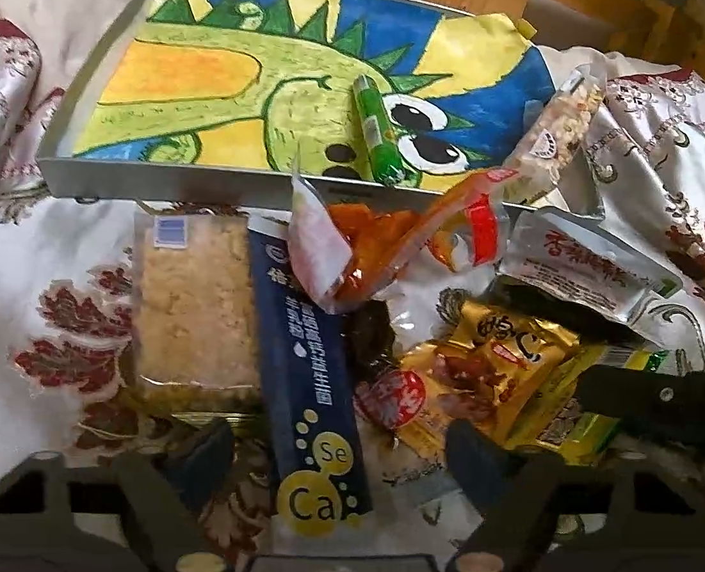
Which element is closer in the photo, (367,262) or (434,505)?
(434,505)

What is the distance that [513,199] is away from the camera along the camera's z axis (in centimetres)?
26.6

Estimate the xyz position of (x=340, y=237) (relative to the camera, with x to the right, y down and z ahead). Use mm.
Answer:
(-5, -19, 189)

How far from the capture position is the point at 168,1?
35.3cm

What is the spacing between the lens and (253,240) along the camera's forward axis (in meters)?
0.216

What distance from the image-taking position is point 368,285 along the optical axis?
19.4cm

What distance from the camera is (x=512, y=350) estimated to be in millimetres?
215

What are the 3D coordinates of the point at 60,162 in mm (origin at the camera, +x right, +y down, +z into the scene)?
(-166, -73, 228)

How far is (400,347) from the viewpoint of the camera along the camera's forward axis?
0.212m

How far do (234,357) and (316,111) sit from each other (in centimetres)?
20.8

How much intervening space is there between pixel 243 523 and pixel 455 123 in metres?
0.309

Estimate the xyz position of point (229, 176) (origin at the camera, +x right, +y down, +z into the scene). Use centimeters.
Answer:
(-6.6, -6.0, 24.5)

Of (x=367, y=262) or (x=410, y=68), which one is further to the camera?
(x=410, y=68)

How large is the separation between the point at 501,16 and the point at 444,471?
1.336 feet

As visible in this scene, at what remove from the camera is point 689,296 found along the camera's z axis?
261 mm

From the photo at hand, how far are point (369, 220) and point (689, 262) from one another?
25.0 cm

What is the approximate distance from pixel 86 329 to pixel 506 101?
358 mm

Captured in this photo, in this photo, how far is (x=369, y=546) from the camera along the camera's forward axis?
142mm

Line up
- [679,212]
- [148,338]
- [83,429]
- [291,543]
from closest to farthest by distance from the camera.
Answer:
1. [291,543]
2. [83,429]
3. [148,338]
4. [679,212]

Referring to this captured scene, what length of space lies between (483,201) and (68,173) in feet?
0.742

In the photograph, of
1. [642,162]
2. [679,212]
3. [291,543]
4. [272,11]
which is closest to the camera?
[291,543]

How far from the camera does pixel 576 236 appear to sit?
224 millimetres

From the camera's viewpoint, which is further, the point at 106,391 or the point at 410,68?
the point at 410,68
